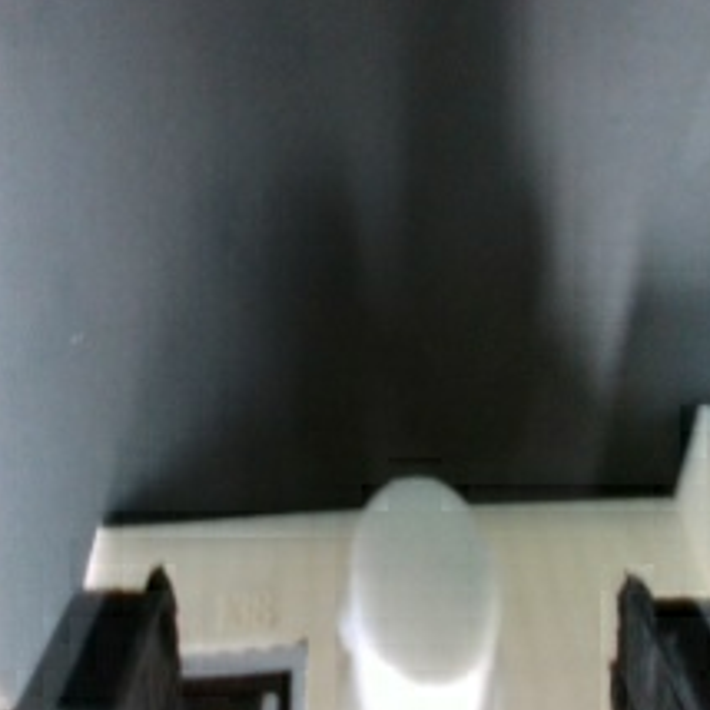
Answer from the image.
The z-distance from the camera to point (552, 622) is 9.7 cm.
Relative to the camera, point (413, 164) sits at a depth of 8.3 cm.
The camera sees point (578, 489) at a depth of 11.0 cm.
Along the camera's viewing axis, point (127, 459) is 10.2 cm out.
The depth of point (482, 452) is 10.5 cm.
